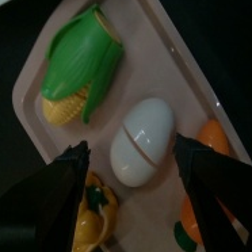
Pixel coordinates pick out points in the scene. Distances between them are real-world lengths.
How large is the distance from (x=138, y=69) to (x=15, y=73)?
12.8 centimetres

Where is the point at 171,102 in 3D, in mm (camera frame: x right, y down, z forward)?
(37, -15, 176)

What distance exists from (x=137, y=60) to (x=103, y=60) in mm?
37

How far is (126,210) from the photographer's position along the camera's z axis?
0.213 m

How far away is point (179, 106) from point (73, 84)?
0.279ft

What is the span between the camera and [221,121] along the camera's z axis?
0.166m

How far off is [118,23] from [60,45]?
4.9cm

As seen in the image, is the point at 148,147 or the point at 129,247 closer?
the point at 148,147

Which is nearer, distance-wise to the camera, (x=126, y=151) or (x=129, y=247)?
(x=126, y=151)

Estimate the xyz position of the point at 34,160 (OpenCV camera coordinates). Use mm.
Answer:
(-101, 28, 231)

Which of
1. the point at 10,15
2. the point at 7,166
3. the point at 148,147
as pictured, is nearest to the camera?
the point at 148,147

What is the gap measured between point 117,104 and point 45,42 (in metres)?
0.075

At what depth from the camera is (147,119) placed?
0.524ft

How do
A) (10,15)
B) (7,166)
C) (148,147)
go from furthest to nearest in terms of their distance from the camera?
(7,166)
(10,15)
(148,147)

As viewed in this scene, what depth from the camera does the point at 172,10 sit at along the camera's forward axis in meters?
0.162

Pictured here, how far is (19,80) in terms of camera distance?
201 mm

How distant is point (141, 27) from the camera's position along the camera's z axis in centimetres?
16.8

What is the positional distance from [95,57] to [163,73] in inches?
2.25

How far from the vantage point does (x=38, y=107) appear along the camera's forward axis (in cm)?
21.3

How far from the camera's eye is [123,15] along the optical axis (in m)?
0.170

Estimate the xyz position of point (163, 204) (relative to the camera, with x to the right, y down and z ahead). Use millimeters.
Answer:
(35, 55, 201)

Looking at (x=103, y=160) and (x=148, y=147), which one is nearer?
(x=148, y=147)

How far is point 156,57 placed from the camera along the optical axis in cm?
17.1
